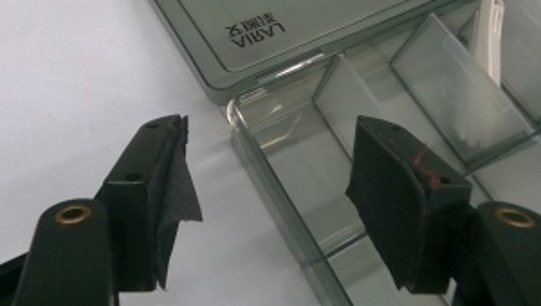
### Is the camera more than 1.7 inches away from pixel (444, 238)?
Yes.

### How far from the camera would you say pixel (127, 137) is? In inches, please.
6.9 inches.

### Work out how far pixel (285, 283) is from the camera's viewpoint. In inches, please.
6.5 inches.

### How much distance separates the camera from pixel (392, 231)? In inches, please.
3.4 inches.

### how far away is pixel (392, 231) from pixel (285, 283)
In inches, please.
3.5 inches.

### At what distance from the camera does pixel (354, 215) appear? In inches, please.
7.1 inches.

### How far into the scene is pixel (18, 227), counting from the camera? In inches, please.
6.1 inches.

